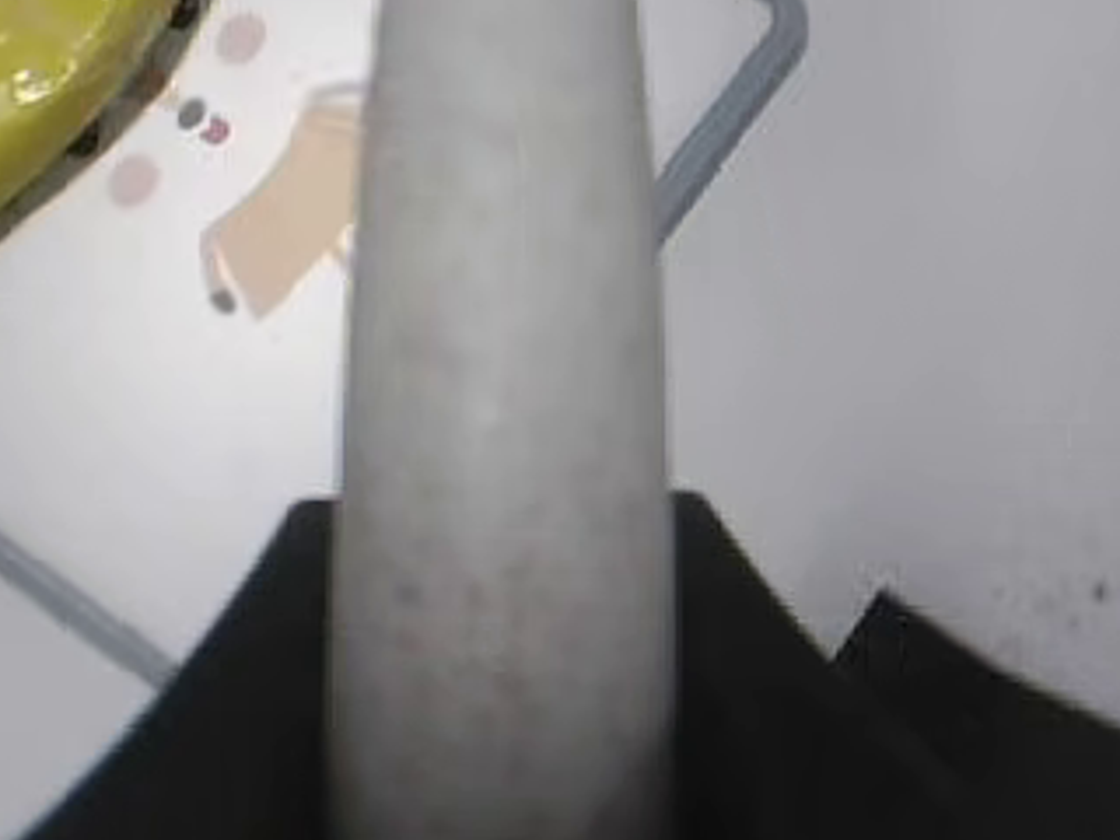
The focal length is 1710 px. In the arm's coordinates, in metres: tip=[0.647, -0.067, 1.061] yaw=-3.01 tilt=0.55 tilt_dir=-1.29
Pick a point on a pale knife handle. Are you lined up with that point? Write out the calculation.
Pale knife handle: at (505, 197)
Where the gripper would land: (505, 631)
Error right in the image ≈ 0.003 m
Error up in the image ≈ 0.026 m
Image right, in the arm's axes = (cos(yaw), sin(yaw)) = (cos(-3.01), sin(-3.01)) = (-0.991, -0.131)
Image up, in the arm's axes = (-sin(yaw), cos(yaw)) = (0.131, -0.991)
Move = error right × image right + error up × image up = 0.003 × (-0.991, -0.131) + 0.026 × (0.131, -0.991) = (0.000, -0.026) m
Goal = tip + move = (0.647, -0.067) + (0.000, -0.026) = (0.647, -0.093) m
Length of the move = √(0.000² + (-0.026)²) = 0.026 m
Lined up (within 0.02 m)? 0.026 ≥ 0.02, so no
